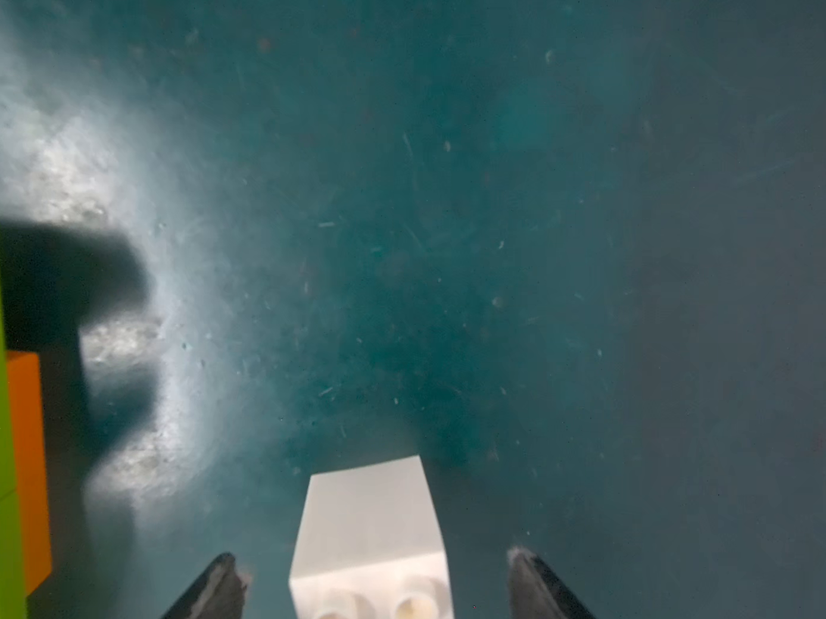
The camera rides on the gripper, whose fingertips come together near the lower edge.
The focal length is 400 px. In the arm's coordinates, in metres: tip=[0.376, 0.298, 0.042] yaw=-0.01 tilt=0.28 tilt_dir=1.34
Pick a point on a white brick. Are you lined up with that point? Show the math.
White brick: at (372, 582)
Going straight down, the gripper lands at: (380, 585)
Gap right in the image ≈ -0.003 m
Gap up in the image ≈ 0.010 m
Image right, in the arm's axes = (cos(yaw), sin(yaw)) = (cos(-0.01), sin(-0.01)) = (1.000, -0.010)
Image up, in the arm's axes = (-sin(yaw), cos(yaw)) = (0.010, 1.000)
Move = gap right × image right + gap up × image up = -0.003 × (1.000, -0.010) + 0.010 × (0.010, 1.000) = (-0.003, 0.010) m
Target = tip + move = (0.376, 0.298) + (-0.003, 0.010) = (0.373, 0.308) m
Length of the move = √((-0.003)² + 0.010²) = 0.010 m
Lined up (within 0.02 m)? 0.010 < 0.02, so yes
